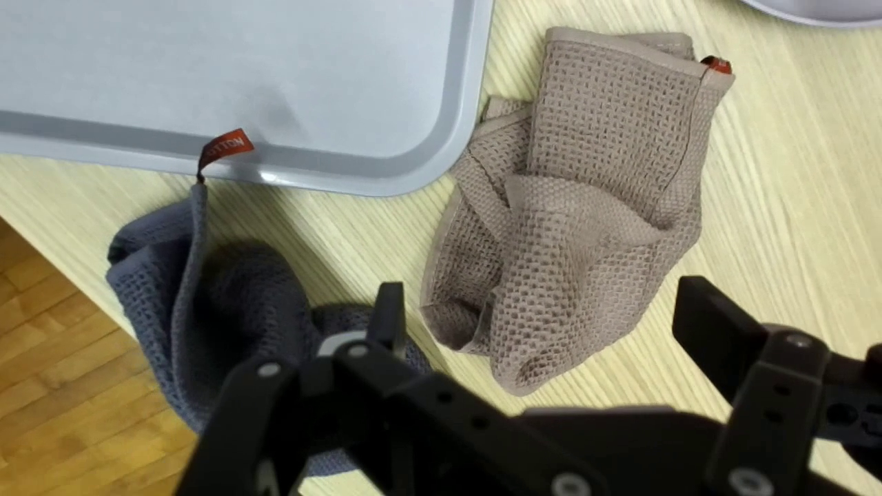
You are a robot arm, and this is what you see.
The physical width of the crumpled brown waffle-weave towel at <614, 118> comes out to 14.2 cm.
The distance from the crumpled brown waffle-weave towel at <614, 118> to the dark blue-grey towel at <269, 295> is 21.3 cm.
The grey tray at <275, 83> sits 28.3 cm from the camera.
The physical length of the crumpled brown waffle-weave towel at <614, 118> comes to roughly 21.8 cm.
